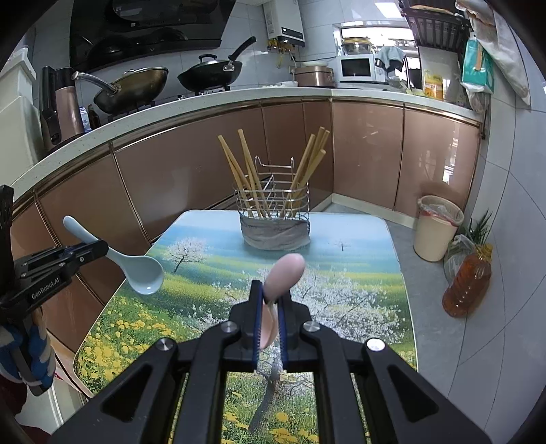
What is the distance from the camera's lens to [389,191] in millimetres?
1102

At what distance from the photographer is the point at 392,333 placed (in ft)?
0.81

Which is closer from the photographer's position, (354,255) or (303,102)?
(354,255)

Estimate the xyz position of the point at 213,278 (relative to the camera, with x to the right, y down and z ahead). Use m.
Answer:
(-0.110, 0.095, 0.391)

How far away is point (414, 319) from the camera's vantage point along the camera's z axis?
0.65 metres

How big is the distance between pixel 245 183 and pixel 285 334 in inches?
14.46

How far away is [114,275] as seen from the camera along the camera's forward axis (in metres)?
0.50

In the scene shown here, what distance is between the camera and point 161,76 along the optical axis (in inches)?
21.32

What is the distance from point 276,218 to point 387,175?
0.99m

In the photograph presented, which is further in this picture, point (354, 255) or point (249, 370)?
point (354, 255)

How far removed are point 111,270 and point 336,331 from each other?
61.7 cm

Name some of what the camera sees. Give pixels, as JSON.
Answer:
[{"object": "pink spoon", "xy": [285, 270]}, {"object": "wire holder", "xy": [273, 202]}]

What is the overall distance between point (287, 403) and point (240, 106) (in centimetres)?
80.5

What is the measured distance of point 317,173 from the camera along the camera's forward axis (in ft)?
3.83

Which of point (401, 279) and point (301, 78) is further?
point (301, 78)

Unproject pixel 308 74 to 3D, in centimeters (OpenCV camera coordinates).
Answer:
(28.9, -116.9, 124.4)

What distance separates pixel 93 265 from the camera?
17.29 inches

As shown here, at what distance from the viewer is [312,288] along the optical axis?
347 millimetres
